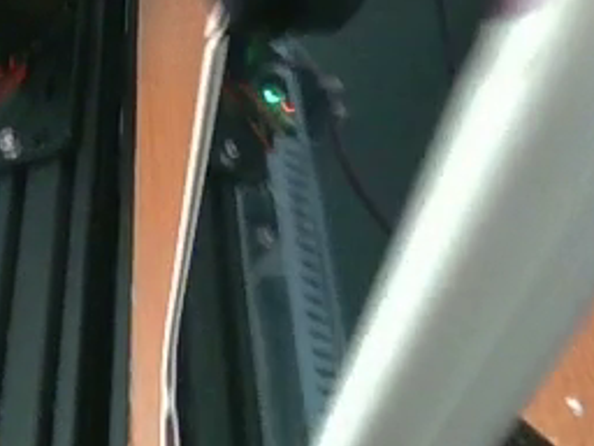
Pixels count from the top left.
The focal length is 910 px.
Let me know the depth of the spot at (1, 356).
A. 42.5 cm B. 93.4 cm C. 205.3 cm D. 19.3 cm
A
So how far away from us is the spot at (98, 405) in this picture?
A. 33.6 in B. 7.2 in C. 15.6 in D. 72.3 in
C
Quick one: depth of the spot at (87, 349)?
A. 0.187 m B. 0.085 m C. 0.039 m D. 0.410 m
D
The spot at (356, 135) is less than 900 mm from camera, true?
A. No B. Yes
B
